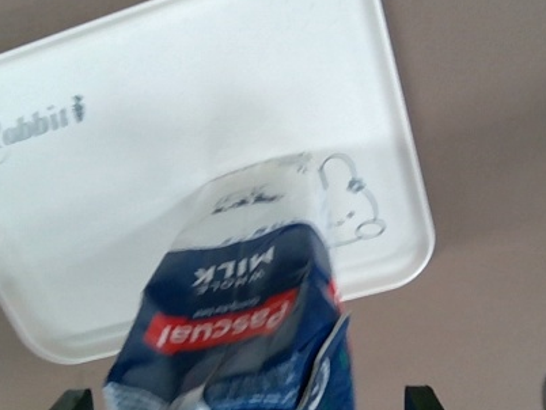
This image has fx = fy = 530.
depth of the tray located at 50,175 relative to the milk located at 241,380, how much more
18.8 cm
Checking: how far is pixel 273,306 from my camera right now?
19.1 cm
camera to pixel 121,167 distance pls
34.2 cm
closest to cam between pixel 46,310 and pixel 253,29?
pixel 253,29
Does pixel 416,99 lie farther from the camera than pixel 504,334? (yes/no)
no
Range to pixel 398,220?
34.2 cm
